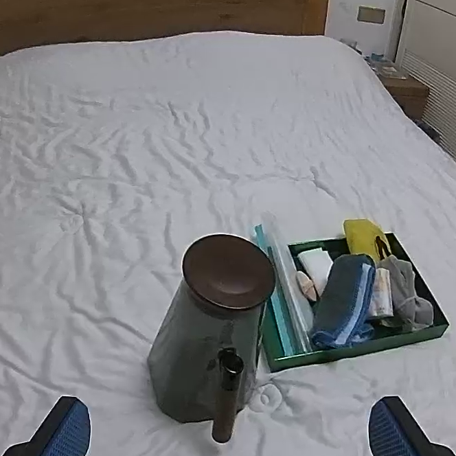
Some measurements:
The breadth of the blue-edged grey towel located at <346, 297> is about 7 cm.
Looking at the handle located at <231, 366> and the yellow cloth located at <365, 235>, the camera sits closer to the handle.
The vector from the yellow cloth located at <365, 235> to the handle located at <231, 366> has a length of 38 cm.
In camera coordinates, the white cloth located at <3, 270> has a depth of 59 cm.
